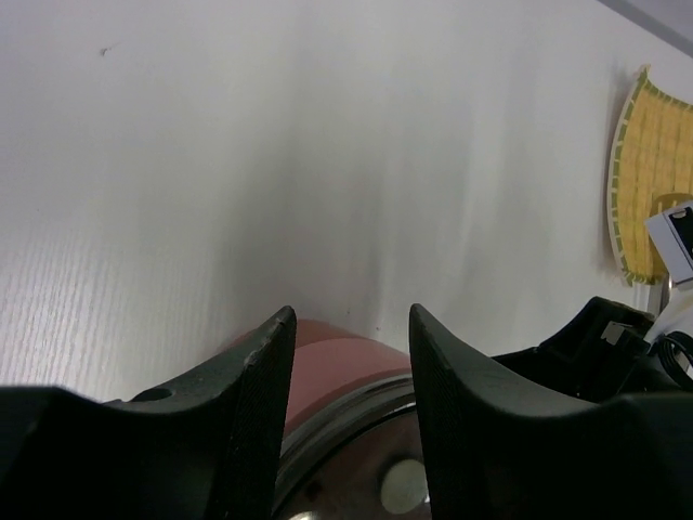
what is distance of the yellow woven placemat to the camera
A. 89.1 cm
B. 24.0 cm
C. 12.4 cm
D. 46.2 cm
D.
